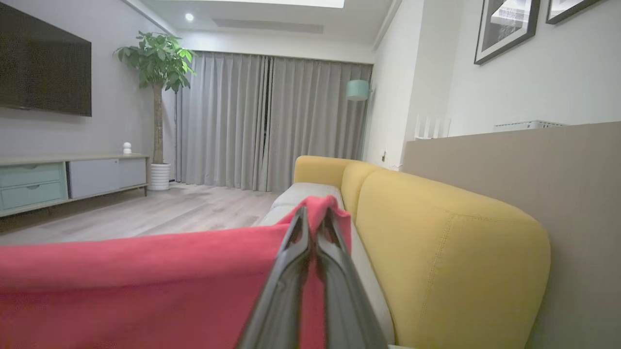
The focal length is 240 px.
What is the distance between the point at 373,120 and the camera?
3007 mm

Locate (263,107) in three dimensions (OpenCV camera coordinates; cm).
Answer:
(-71.5, -129.9, 359.4)

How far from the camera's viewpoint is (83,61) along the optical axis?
6.894 ft

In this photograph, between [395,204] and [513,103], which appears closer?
[395,204]

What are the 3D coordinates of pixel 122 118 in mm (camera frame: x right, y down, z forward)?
(-2184, -884, 2718)

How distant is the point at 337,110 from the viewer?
3.541 m

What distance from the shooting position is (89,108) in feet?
7.331

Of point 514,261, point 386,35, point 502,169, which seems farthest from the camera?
point 386,35

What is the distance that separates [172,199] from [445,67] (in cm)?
296.6

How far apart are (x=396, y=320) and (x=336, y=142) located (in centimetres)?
315.8

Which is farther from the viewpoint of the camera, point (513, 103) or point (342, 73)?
point (342, 73)

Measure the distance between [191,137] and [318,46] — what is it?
7.644 feet

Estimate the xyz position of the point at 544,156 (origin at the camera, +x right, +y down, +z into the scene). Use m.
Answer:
(0.622, -0.101, 0.614)

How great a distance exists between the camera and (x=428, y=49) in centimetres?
163.7

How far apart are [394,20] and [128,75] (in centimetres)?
302.7

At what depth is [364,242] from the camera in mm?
1227

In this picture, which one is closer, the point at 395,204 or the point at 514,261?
the point at 514,261

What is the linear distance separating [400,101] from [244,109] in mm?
2472

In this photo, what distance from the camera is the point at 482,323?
0.557 meters

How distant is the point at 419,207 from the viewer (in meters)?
0.697

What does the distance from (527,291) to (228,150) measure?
3.759 m

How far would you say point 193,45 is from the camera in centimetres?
344.7

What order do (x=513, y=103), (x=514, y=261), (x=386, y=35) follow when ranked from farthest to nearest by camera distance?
(x=386, y=35), (x=513, y=103), (x=514, y=261)
